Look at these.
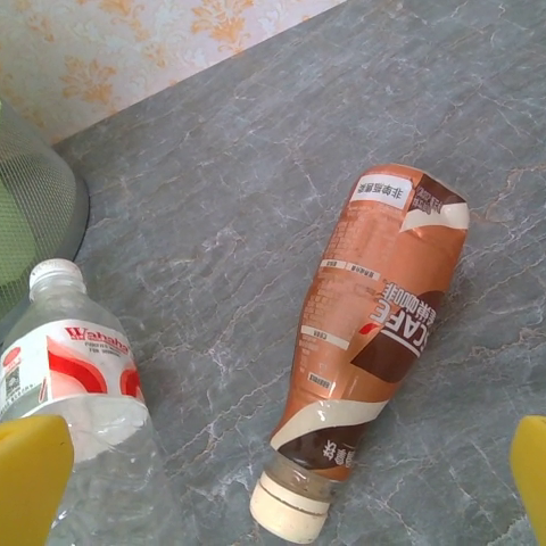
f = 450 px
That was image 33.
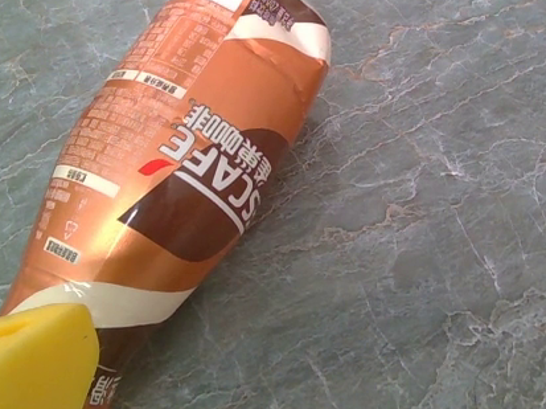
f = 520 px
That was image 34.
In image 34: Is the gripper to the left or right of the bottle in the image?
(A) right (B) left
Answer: A
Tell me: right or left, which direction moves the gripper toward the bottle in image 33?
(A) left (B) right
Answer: B
